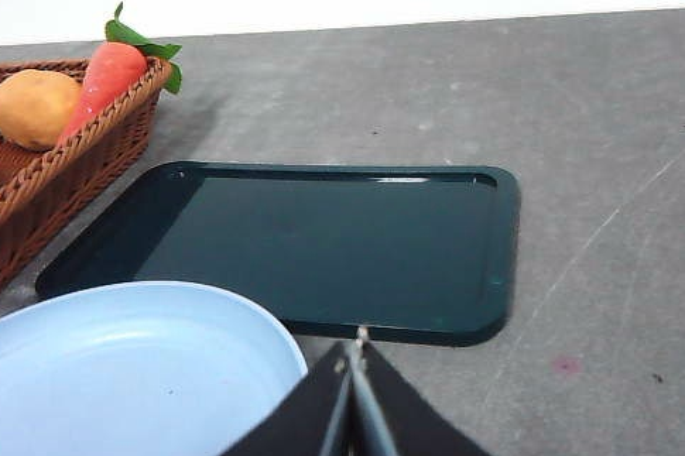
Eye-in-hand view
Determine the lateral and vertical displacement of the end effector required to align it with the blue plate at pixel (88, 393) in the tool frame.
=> Go 123 mm left and 104 mm down.
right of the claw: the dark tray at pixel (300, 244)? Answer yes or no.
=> no
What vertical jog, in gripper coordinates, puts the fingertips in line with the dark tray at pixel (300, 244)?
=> Go 71 mm down.
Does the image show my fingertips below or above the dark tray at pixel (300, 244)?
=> The fingertips appear below the dark tray at pixel (300, 244) in the image.
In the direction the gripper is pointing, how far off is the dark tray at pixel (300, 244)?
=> Around 249 mm to go.
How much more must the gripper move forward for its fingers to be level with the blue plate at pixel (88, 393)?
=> 147 mm forward.
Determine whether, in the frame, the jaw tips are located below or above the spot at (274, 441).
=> The jaw tips appear above the spot at (274, 441) in the frame.
